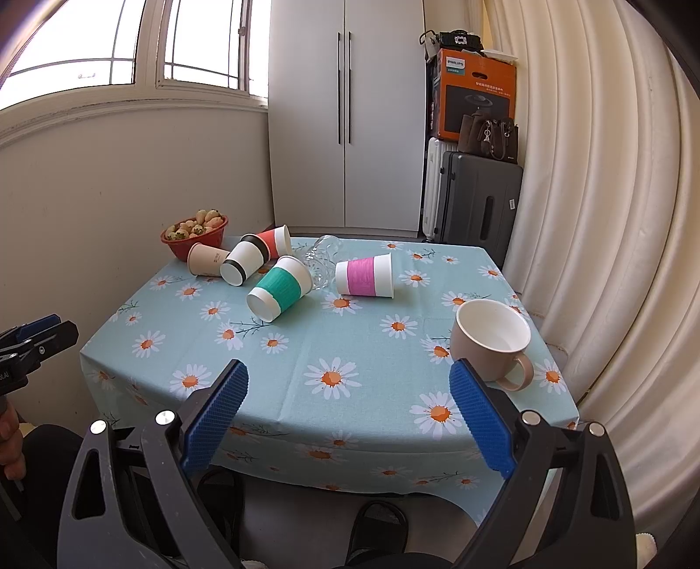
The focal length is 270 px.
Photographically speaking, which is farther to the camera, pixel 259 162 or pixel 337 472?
pixel 259 162

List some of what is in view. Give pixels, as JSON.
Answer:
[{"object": "beige mug", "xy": [492, 344]}]

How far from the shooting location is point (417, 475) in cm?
29.9

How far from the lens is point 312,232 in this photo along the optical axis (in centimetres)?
185.9

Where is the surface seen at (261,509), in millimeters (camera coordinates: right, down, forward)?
(-198, 508, 448)

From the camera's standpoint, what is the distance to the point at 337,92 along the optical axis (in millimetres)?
1314

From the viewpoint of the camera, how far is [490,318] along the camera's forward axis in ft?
1.05

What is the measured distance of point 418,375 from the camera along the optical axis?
30.9 centimetres

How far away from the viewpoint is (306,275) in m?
0.42

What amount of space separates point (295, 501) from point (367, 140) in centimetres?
175.0

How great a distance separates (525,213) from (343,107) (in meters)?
1.20

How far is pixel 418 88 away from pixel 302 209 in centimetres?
112.8

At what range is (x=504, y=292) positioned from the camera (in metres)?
0.46

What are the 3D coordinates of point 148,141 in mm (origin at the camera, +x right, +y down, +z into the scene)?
(-680, -514, 627)

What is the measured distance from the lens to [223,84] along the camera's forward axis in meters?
1.00

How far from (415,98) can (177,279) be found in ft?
5.19

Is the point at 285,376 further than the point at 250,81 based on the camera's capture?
No

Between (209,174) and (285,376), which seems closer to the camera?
(285,376)
